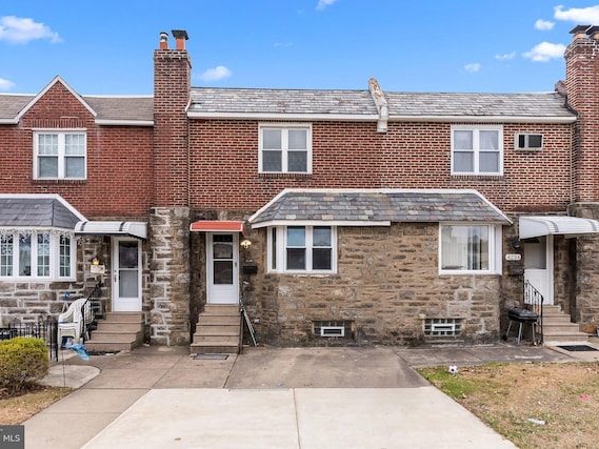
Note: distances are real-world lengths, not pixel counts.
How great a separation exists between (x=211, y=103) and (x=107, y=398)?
8427 mm

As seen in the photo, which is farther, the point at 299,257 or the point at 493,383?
the point at 299,257

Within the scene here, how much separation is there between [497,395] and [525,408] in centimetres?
56

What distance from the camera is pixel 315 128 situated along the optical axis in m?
11.9

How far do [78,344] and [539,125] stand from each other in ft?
47.6

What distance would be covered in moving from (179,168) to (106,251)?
3.22 meters

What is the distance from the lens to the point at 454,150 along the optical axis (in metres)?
12.2

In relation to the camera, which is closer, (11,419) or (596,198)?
(11,419)

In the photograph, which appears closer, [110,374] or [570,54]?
[110,374]

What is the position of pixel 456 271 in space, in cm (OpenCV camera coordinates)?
(432, 131, 1108)

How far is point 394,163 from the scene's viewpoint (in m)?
12.0

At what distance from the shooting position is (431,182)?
476 inches

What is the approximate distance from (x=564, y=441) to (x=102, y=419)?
664 cm

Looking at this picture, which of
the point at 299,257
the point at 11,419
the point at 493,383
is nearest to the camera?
the point at 11,419

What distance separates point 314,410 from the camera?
640cm

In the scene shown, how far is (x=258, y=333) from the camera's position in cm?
1121

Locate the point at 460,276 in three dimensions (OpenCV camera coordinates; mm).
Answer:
(4395, 1409, 10980)

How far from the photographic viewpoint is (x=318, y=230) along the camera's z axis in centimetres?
1092

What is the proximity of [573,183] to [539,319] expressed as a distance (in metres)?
4.28

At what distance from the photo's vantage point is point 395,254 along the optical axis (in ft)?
35.8

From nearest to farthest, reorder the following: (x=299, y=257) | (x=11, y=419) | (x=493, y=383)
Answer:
(x=11, y=419) < (x=493, y=383) < (x=299, y=257)

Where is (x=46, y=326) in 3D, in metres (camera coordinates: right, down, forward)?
(-6.92, 2.80, 10.69)

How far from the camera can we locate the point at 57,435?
5.47 m
